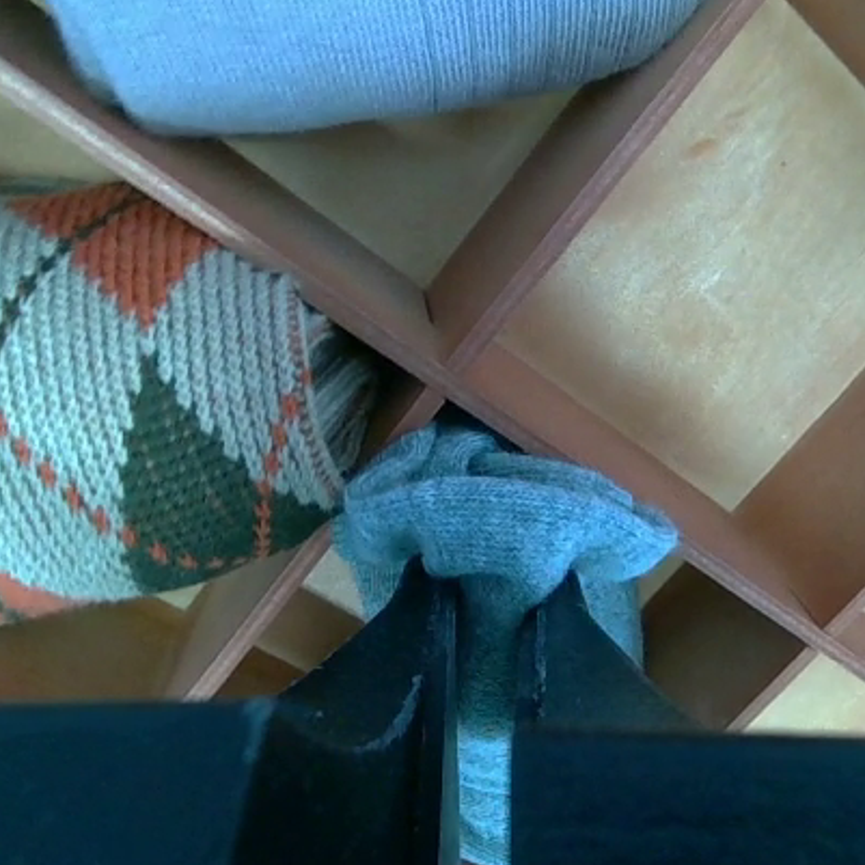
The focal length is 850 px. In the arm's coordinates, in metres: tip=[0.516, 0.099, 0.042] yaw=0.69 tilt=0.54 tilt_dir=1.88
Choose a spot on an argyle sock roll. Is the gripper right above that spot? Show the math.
Argyle sock roll: at (111, 410)
Where the gripper would land: (489, 503)
Error right in the image ≈ -0.052 m
Error up in the image ≈ 0.041 m
Image right, in the arm's axes = (cos(yaw), sin(yaw)) = (cos(0.69), sin(0.69)) = (0.771, 0.637)
Image up, in the arm's axes = (-sin(yaw), cos(yaw)) = (-0.637, 0.771)
Move = error right × image right + error up × image up = -0.052 × (0.771, 0.637) + 0.041 × (-0.637, 0.771) = (-0.066, -0.002) m
Goal = tip + move = (0.516, 0.099) + (-0.066, -0.002) = (0.450, 0.097) m
Distance to move = √((-0.066)² + (-0.002)²) = 0.066 m
Lined up (within 0.02 m)? 0.066 ≥ 0.02, so no
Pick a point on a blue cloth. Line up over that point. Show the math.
Blue cloth: at (216, 33)
Where the gripper would land: (489, 503)
Error right in the image ≈ -0.037 m
Error up in the image ≈ 0.081 m
Image right, in the arm's axes = (cos(yaw), sin(yaw)) = (cos(0.69), sin(0.69)) = (0.771, 0.637)
Image up, in the arm's axes = (-sin(yaw), cos(yaw)) = (-0.637, 0.771)
Move = error right × image right + error up × image up = -0.037 × (0.771, 0.637) + 0.081 × (-0.637, 0.771) = (-0.080, 0.039) m
Goal = tip + move = (0.516, 0.099) + (-0.080, 0.039) = (0.436, 0.138) m
Distance to move = √((-0.080)² + 0.039²) = 0.089 m
Already lined up (within 0.02 m)? 0.089 ≥ 0.02, so no
